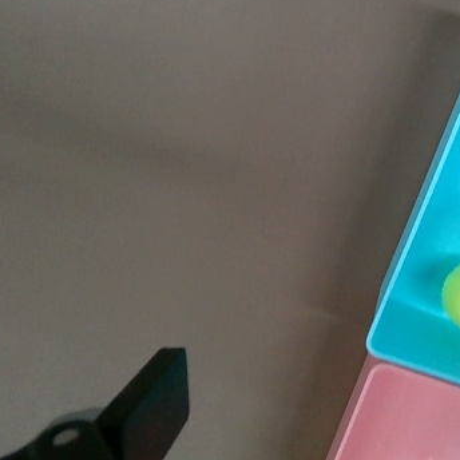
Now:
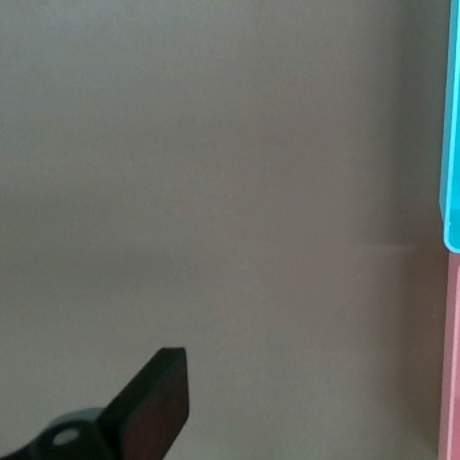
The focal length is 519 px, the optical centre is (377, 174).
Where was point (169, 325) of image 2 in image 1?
[83, 315]
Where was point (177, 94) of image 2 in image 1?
[162, 103]
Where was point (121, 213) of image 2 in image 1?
[71, 195]
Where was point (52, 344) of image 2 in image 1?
out of view
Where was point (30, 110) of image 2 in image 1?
[13, 70]
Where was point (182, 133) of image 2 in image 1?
[155, 141]
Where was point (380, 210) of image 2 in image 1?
[322, 276]
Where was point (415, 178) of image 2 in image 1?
[365, 258]
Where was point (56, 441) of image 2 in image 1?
on the gripper
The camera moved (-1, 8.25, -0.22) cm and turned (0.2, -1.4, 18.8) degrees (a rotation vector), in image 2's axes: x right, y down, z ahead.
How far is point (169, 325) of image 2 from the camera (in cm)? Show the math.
Same point in image 1: (83, 315)
Lens distortion: small
Corrected for the turn = (83, 315) rotated by (-0.2, 1.4, -18.8) degrees = (159, 399)
Parallax in y = 399 - 325 = 74 px
Pixels from centre = 399 - 174 = 225 px
Depth = (focal length * move down - pixels from centre * move ahead) / parallax = (519 * 8.25 - 225 * (-0.22)) / 74 = (4281.75 - (-49.5)) / 74 = 4331.25 / 74 = 58.5 cm
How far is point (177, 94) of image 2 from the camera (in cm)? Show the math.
Same point in image 1: (162, 103)
Lens distortion: small
Corrected for the turn = (162, 103) rotated by (-0.2, 1.4, -18.8) degrees = (166, 176)
Parallax in y = 176 - 94 = 82 px
Pixels from centre = 176 - 174 = 2 px
Depth = (focal length * move down - pixels from centre * move ahead) / parallax = (519 * 8.25 - 2 * (-0.22)) / 82 = (4281.75 - (-0.44)) / 82 = 4282.19 / 82 = 52.2 cm
